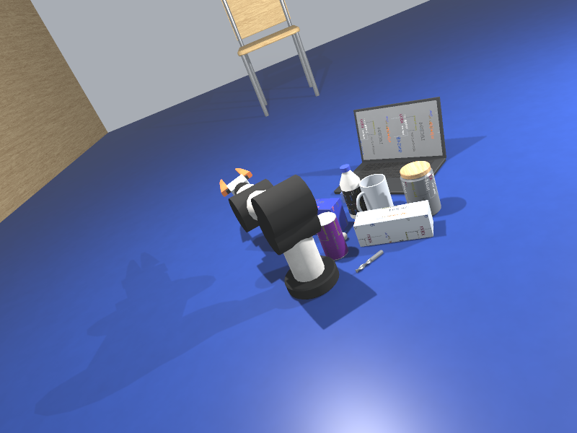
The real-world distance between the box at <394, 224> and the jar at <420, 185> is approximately 0.128 m.
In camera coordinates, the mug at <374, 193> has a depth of 1.230 m.
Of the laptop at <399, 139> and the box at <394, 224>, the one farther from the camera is the laptop.
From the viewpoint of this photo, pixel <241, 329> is 1.064 m away.
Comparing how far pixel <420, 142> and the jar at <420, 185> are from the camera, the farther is pixel <420, 142>.
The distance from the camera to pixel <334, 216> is 1.130 m.
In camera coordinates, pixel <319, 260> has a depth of 1.077 m.
